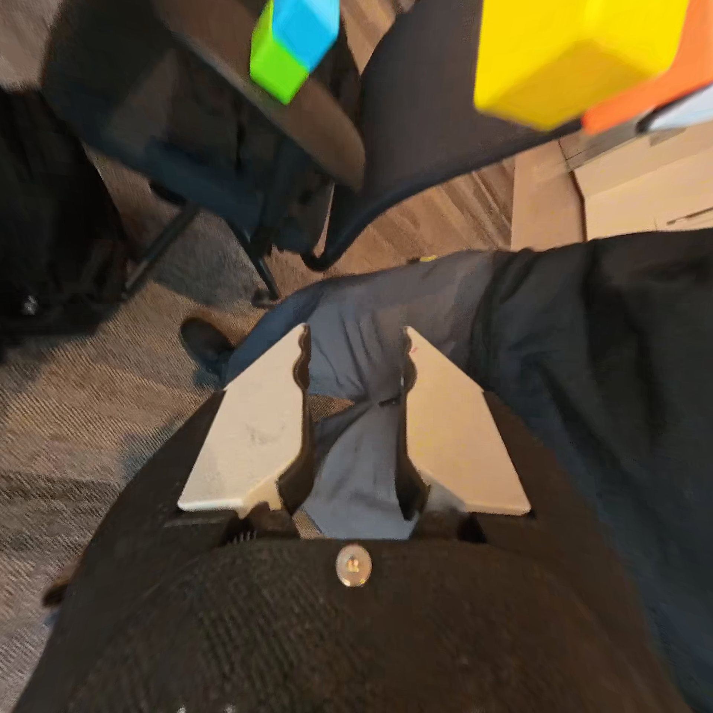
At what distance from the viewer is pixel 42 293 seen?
48.9cm

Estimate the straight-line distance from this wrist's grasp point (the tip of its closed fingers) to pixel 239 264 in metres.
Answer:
0.961

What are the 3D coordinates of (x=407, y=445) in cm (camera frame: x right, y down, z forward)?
(1.3, 2.2, 7.5)

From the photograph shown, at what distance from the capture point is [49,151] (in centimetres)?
38.5

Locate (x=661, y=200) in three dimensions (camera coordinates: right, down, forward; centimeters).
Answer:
(422.5, -216.5, 414.8)

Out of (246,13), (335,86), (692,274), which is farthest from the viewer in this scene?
(335,86)

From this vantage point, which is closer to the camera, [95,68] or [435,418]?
[435,418]

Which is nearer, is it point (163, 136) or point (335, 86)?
point (163, 136)

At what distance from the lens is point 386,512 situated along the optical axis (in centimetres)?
33.7

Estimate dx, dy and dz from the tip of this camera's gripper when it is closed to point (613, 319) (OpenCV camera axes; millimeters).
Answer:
(190, -12, 68)

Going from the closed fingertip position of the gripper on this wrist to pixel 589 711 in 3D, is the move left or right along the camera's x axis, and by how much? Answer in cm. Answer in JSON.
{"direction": "right", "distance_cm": 2.9}

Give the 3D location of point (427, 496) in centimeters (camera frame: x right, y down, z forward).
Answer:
(1.6, 3.2, 6.9)

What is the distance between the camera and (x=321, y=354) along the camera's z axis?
1.267 ft

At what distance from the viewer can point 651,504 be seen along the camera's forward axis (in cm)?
17.7

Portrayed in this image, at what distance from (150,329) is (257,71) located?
2.344 ft

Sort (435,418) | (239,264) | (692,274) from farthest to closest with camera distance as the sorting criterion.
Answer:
(239,264) > (692,274) > (435,418)

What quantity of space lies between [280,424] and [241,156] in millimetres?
543

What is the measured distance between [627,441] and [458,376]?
0.168 metres

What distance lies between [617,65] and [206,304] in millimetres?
969

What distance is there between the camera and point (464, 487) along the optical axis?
66 millimetres

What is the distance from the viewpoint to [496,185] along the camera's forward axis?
2668mm

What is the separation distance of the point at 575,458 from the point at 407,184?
1.420 feet

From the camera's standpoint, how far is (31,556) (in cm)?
60.4

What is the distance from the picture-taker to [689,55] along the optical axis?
0.340 ft

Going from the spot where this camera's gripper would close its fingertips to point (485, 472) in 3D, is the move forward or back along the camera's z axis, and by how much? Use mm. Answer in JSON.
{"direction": "back", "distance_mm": 83}

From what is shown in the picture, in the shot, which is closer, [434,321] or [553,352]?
[553,352]

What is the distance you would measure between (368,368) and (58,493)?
76.7cm
